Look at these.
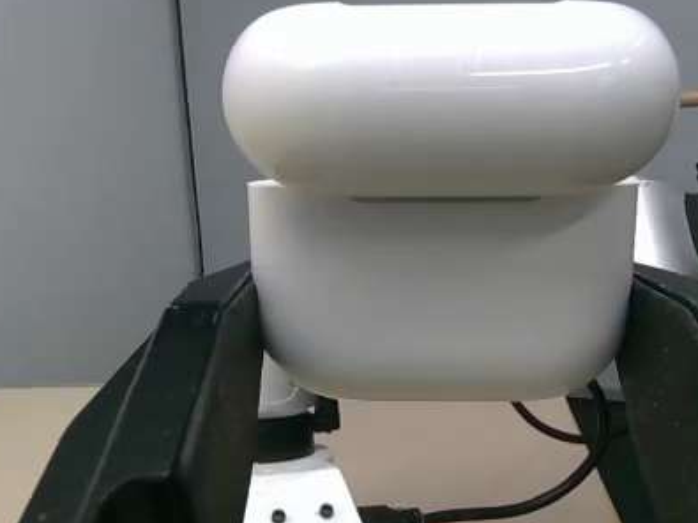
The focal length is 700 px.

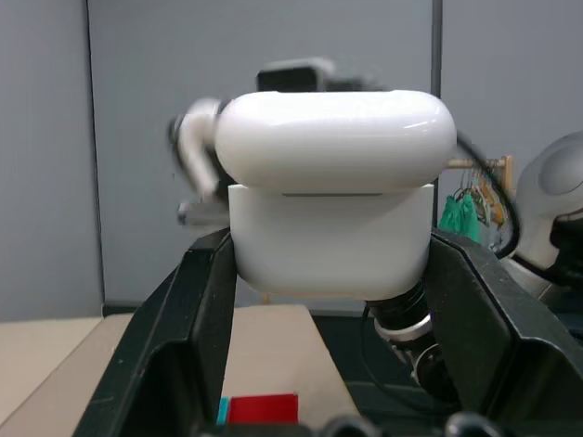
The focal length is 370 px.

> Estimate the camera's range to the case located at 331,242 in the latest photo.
about 0.089 m
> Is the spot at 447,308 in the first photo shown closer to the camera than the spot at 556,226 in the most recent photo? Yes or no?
yes
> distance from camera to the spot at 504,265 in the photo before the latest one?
about 0.087 m
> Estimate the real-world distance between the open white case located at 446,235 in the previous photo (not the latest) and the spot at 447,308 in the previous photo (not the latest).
about 0.010 m
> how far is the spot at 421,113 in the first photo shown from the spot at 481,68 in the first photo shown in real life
about 0.008 m
